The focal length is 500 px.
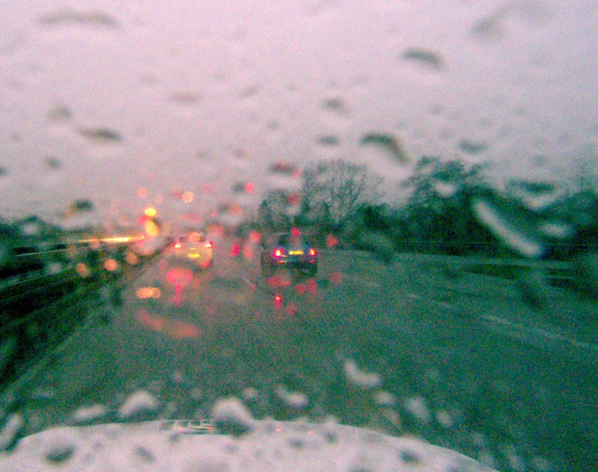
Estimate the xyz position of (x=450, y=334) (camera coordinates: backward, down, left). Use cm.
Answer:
(-775, 137, -202)

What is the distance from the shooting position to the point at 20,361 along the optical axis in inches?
219

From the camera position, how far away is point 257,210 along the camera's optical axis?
16808 mm

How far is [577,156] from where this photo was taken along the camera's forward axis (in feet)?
101

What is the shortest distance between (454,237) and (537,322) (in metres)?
31.3

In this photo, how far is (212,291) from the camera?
20.7 m

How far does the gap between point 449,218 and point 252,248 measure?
2572cm

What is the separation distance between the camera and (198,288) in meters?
20.6

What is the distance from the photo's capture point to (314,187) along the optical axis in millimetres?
17053

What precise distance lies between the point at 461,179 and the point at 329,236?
24.4 meters

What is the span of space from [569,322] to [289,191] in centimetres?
959

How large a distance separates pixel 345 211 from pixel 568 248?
1546cm

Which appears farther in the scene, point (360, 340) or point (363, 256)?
point (363, 256)

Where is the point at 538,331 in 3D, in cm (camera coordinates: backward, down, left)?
(-826, 136, -334)

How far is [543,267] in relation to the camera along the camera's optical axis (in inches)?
784

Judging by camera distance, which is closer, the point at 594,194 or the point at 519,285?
the point at 519,285

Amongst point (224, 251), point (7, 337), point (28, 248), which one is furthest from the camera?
point (224, 251)

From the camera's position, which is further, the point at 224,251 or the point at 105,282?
the point at 224,251

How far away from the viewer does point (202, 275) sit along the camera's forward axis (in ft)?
67.8

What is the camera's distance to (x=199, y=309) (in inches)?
817

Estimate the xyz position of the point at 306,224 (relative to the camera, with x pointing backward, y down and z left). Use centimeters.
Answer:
(-1712, -38, -8)

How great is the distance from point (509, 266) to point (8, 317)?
18.4 meters

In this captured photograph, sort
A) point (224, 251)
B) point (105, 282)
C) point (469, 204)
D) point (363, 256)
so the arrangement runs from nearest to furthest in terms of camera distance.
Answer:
1. point (105, 282)
2. point (363, 256)
3. point (224, 251)
4. point (469, 204)
